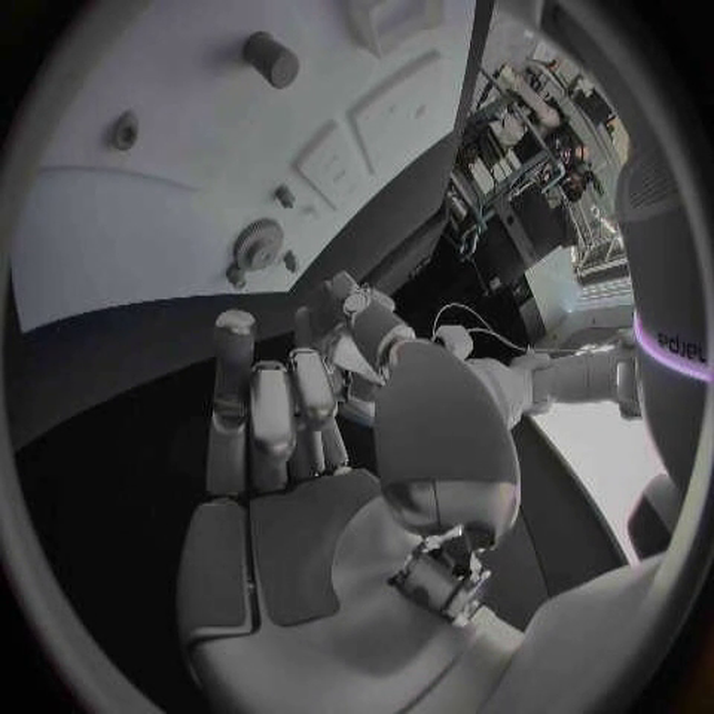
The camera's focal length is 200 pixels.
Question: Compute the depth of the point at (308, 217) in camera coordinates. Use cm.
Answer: around 24.1 centimetres

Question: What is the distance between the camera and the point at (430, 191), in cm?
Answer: around 42.3 centimetres

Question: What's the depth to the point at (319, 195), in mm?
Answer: around 214 millimetres

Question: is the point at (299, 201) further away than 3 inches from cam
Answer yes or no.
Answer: yes

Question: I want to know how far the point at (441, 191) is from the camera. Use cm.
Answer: around 46.2 centimetres

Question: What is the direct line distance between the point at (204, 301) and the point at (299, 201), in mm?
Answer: around 160 millimetres

